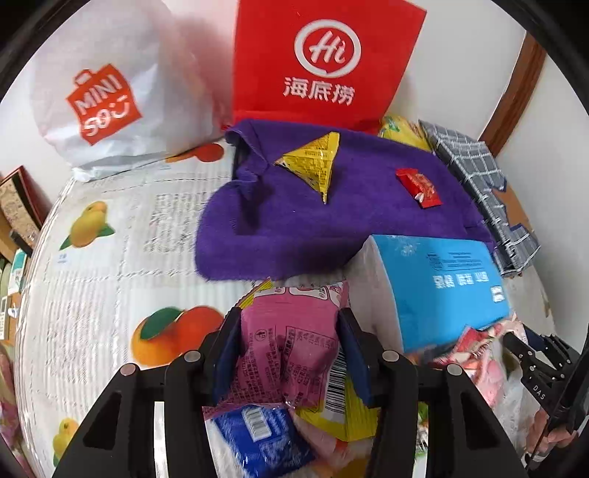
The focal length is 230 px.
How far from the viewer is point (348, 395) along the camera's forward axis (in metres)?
0.090

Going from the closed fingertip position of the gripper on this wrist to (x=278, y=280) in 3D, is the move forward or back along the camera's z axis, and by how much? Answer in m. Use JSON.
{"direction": "forward", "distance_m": 0.050}

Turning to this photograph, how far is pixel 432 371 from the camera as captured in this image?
0.066 m

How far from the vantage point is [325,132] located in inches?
11.18

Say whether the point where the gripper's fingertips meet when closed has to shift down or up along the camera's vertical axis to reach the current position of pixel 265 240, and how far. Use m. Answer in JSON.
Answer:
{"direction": "up", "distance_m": 0.045}

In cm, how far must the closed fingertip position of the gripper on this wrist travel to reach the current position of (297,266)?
5.1

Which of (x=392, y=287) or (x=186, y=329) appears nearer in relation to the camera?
(x=392, y=287)

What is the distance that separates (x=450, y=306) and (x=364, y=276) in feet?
0.226

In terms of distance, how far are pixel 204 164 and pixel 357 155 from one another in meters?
0.214

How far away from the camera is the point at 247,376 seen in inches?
3.43

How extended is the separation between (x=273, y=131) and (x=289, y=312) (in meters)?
0.259

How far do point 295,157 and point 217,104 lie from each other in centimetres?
16.3

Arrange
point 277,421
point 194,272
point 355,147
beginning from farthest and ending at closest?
point 355,147
point 194,272
point 277,421

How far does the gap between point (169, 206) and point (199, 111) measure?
0.439ft

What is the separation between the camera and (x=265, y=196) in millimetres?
228

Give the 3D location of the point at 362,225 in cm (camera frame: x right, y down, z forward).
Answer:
(7.4, -3.1, 22.6)

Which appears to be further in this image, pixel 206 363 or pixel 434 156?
pixel 434 156

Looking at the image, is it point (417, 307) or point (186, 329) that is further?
point (186, 329)

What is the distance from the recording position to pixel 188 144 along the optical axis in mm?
253

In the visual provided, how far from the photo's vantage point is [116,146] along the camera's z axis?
0.192 metres

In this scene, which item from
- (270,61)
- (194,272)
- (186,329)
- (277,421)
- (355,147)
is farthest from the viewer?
(355,147)

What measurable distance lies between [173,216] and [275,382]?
18.5cm

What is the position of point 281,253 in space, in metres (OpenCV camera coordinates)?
(-0.006, -0.001, 0.161)

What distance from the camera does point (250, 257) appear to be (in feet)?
0.532

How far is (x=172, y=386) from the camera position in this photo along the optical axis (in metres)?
0.055

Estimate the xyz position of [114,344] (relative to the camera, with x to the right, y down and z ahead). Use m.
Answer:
(-0.140, 0.071, 0.128)

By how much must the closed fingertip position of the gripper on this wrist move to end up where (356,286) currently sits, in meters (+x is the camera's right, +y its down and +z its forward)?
(0.052, -0.010, 0.043)
